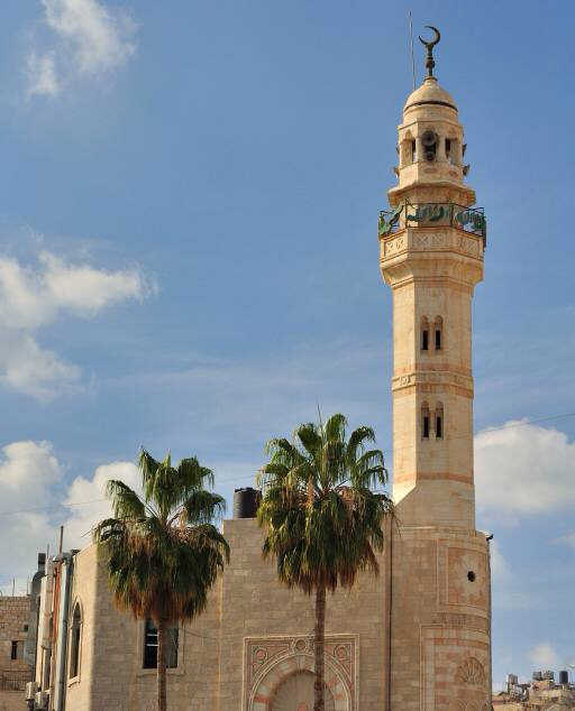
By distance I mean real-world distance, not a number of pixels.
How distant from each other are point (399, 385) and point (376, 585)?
727 centimetres

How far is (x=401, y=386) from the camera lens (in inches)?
1879

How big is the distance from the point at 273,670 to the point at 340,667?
7.64ft

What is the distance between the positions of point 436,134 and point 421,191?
7.55 ft

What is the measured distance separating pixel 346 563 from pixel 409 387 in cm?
1135

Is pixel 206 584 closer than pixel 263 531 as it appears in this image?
Yes

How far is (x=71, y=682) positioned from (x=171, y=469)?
544 inches

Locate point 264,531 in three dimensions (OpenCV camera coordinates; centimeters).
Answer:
(-79, 602, 4659)

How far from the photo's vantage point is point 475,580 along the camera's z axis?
45312 millimetres

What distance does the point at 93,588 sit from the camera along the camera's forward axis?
47875mm

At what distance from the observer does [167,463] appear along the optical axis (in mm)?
39469

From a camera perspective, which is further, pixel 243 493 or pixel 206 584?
pixel 243 493

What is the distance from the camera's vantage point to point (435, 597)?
1758 inches

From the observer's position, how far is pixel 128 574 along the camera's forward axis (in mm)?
37844

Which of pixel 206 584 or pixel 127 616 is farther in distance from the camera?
pixel 127 616

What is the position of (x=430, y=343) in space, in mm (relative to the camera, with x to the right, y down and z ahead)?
(5034, -415, 47812)

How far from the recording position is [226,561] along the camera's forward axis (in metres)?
43.7

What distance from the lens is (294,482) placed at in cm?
3841

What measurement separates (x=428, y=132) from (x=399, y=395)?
999 cm

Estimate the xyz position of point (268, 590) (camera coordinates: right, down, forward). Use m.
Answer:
(-0.63, 7.95, 45.97)

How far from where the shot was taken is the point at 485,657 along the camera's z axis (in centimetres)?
4491
